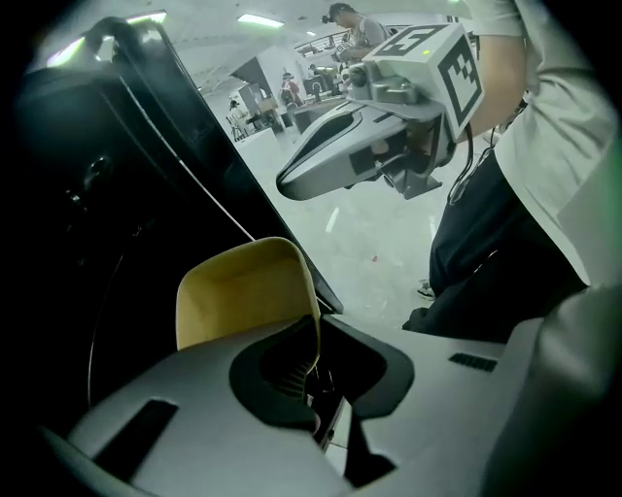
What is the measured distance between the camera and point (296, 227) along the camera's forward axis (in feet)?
4.192

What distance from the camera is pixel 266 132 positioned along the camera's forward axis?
82.78 inches

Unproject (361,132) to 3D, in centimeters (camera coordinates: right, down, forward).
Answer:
(3.4, -8.2, 8.7)

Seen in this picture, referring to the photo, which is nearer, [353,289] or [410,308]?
[410,308]

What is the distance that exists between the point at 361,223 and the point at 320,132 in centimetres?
99.9

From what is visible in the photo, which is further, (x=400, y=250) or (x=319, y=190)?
(x=400, y=250)

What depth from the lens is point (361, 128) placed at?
0.287ft

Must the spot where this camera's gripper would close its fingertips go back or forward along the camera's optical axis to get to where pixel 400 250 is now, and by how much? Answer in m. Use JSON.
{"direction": "forward", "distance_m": 0.706}

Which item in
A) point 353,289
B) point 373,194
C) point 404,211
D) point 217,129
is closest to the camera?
point 217,129

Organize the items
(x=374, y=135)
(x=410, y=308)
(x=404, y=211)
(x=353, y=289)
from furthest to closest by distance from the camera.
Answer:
1. (x=404, y=211)
2. (x=353, y=289)
3. (x=410, y=308)
4. (x=374, y=135)

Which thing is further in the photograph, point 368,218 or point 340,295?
point 368,218

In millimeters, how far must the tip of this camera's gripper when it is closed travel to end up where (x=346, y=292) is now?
747

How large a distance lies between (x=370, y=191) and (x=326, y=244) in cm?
65.3

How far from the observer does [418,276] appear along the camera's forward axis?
0.690m

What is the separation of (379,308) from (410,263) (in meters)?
0.314

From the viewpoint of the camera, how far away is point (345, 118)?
0.347 feet

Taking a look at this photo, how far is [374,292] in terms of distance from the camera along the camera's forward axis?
29.12 inches

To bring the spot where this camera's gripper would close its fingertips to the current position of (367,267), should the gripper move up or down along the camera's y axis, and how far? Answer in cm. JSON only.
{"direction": "down", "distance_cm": 7.1}

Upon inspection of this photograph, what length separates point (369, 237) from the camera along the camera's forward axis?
0.959 m

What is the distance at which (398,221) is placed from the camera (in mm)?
938

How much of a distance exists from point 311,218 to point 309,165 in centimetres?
118.9

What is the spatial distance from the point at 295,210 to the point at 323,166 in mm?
1386

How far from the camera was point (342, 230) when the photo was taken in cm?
108.0

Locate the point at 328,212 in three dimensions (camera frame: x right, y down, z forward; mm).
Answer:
(136, -300, 1253)

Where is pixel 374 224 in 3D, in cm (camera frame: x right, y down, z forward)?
(43.8, -15.7, 100.2)

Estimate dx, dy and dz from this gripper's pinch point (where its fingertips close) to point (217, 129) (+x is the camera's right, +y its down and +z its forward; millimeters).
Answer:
(-106, -174, 1)

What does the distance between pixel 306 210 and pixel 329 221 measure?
316mm
